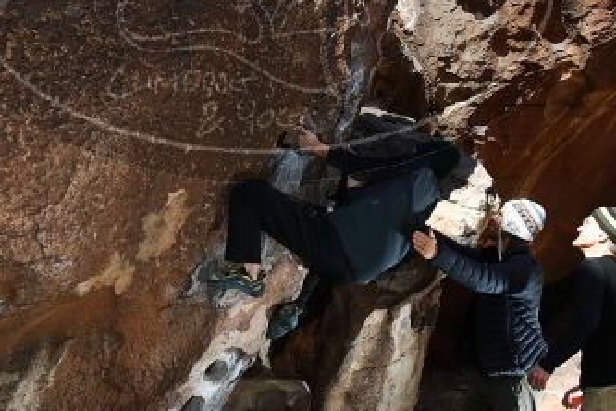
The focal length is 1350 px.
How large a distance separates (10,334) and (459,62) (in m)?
2.96

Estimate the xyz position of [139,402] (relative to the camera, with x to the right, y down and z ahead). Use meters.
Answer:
(-0.55, 0.64, 4.40)

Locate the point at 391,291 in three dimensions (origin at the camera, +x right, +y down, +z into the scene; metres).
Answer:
(0.31, 0.32, 5.10)

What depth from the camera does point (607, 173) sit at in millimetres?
7674

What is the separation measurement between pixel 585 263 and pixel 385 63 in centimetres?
224

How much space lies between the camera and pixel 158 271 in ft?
13.7

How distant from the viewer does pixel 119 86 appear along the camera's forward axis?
3857 millimetres

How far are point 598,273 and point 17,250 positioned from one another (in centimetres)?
174

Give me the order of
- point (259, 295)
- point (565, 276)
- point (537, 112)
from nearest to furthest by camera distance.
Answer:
point (259, 295)
point (537, 112)
point (565, 276)

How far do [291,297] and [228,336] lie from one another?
27 cm

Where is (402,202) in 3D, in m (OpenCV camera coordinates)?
(0.31, -0.01, 4.41)

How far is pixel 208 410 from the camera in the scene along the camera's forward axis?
463 centimetres

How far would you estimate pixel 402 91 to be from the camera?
20.3 ft

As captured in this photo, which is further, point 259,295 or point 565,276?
point 565,276

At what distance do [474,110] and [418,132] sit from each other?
100 centimetres

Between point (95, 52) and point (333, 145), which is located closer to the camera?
point (95, 52)

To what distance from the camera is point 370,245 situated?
14.3ft

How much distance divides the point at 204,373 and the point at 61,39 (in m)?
1.32

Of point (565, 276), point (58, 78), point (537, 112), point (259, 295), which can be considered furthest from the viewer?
point (565, 276)

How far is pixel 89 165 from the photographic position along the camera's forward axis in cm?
383

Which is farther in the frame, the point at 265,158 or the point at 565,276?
the point at 565,276

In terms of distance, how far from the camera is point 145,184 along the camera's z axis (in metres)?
3.97

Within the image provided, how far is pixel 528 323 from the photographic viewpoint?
4568mm
